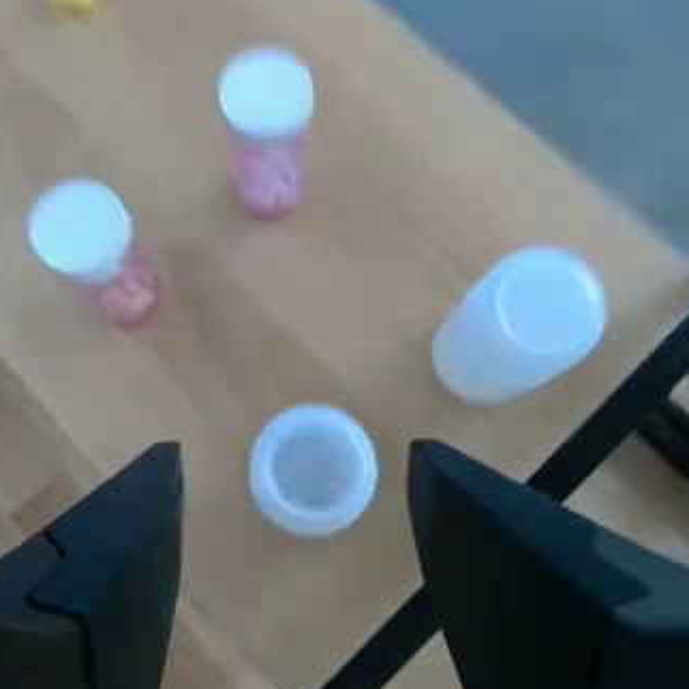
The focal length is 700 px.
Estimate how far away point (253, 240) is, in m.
0.25
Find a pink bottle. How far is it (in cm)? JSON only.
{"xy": [78, 221], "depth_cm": 18.5}
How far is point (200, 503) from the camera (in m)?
0.23
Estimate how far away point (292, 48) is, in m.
0.26
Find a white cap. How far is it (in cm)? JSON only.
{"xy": [266, 80], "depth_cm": 19.2}
